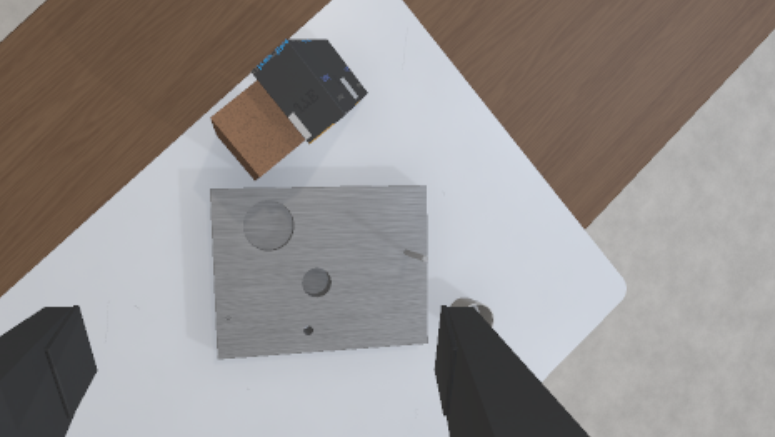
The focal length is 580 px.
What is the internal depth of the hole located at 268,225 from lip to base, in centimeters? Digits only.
1.3
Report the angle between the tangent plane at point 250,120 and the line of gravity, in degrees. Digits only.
90
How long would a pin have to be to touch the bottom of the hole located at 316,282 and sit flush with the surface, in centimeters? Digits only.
2.0
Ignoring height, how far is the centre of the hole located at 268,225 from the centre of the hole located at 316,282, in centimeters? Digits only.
6.7
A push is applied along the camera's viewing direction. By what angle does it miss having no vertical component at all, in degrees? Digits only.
75
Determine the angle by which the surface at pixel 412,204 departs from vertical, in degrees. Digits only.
90
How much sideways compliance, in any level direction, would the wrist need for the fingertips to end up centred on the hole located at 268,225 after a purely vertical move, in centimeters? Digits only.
2.2
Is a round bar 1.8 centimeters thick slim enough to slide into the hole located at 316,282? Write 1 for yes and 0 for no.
1
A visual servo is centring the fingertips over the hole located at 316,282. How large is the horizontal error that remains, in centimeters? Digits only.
8.1
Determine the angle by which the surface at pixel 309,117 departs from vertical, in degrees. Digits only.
67
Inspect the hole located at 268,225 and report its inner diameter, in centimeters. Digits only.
4.5
